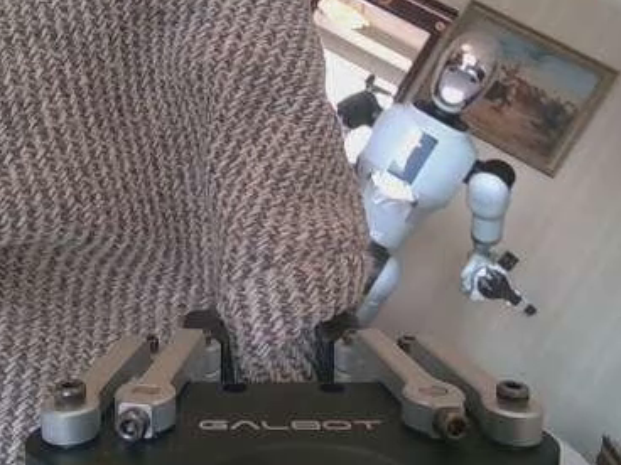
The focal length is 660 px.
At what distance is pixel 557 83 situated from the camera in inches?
134.03

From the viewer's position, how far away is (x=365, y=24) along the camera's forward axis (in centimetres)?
348.6

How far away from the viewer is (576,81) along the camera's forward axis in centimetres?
339.1

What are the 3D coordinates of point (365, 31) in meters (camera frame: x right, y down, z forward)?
(0.289, -1.073, 3.489)

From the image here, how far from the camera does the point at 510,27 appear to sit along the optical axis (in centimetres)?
341.9

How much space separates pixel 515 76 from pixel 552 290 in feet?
3.584

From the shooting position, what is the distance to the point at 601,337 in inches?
136.34

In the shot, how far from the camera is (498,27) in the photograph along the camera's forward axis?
11.227 ft

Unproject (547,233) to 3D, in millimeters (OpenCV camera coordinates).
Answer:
(1176, -4, 3473)

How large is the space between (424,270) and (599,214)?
35.03 inches

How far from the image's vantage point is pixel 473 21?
135.16 inches

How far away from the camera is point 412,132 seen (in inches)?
69.58

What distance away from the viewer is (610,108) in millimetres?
3391

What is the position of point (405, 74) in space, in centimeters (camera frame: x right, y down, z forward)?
(49.3, -82.8, 347.6)

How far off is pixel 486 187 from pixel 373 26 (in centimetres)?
196.3
